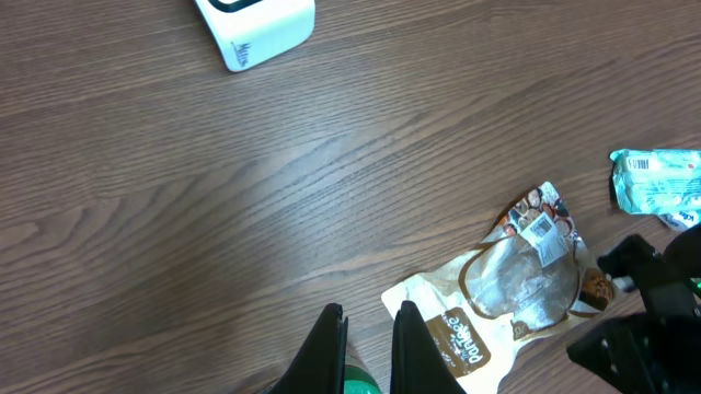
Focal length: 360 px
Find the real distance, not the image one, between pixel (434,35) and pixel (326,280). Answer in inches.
about 11.1in

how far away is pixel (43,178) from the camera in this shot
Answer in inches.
about 11.7in

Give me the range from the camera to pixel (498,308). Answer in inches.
about 14.4in

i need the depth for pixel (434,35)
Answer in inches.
about 15.0in

